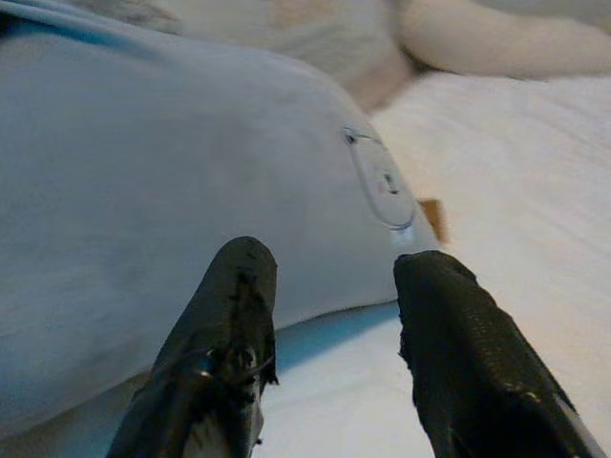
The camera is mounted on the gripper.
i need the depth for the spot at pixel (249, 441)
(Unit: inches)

2.7

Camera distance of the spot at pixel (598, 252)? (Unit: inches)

14.3

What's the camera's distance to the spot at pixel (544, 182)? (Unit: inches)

18.8

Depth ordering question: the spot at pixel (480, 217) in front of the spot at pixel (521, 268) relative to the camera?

no

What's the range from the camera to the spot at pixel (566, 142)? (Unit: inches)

22.2

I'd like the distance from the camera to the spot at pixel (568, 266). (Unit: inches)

13.8

